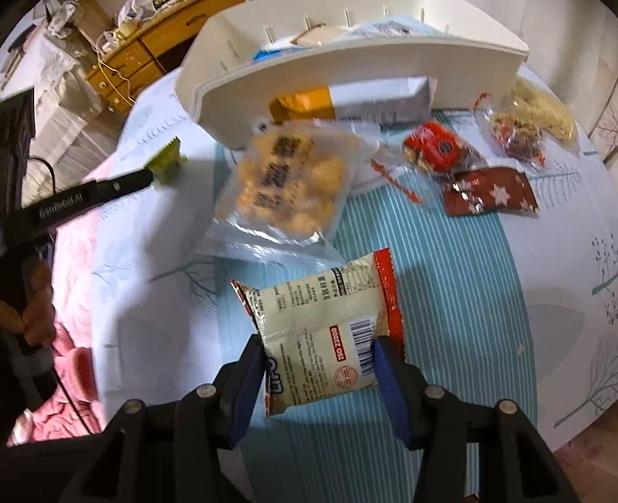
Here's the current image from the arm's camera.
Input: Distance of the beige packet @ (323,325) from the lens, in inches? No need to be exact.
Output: ~5 in
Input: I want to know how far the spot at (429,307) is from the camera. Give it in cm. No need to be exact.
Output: ~16 cm
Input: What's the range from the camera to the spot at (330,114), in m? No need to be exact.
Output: ~0.18 m
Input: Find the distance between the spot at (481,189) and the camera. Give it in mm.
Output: ~159 mm
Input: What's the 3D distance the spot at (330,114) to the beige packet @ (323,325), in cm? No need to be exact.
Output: ~15 cm
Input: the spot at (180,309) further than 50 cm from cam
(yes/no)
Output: No
